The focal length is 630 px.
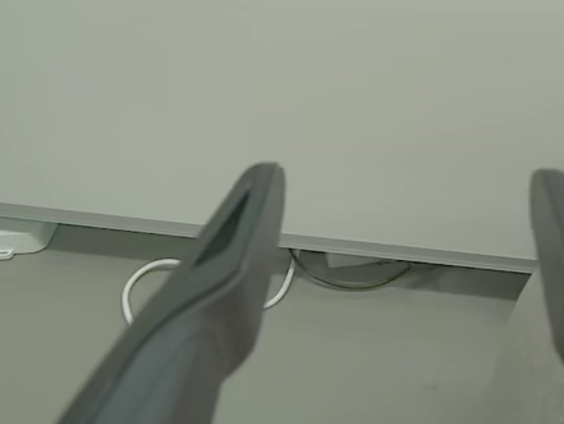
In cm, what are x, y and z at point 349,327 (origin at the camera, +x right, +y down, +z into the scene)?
(7.9, 13.5, 75.1)

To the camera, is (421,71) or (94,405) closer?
(94,405)

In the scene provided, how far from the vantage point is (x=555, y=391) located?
0.275m

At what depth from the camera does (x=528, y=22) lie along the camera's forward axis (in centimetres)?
55.8

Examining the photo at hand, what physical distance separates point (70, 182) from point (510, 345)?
60.2 cm

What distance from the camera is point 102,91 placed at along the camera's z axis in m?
0.732

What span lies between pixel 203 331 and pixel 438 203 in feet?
2.107

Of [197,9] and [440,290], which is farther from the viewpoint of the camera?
[440,290]

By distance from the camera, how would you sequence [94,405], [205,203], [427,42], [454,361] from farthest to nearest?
1. [205,203]
2. [454,361]
3. [427,42]
4. [94,405]

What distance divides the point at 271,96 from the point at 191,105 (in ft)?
0.304

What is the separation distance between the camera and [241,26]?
2.107 feet

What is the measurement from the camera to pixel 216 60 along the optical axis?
2.204ft

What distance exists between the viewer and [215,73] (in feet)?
2.234

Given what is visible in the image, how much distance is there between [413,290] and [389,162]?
0.644 feet

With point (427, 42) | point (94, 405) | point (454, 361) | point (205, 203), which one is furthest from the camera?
point (205, 203)

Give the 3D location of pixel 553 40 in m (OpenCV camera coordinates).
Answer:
(0.258, -0.165, 0.559)

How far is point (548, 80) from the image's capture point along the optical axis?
1.911 feet

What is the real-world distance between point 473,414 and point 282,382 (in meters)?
0.203

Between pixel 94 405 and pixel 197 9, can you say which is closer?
pixel 94 405

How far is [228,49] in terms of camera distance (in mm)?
661

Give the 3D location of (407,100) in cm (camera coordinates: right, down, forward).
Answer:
(12.8, -11.5, 63.7)

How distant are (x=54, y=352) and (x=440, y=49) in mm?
528

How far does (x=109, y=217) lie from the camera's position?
83.2cm
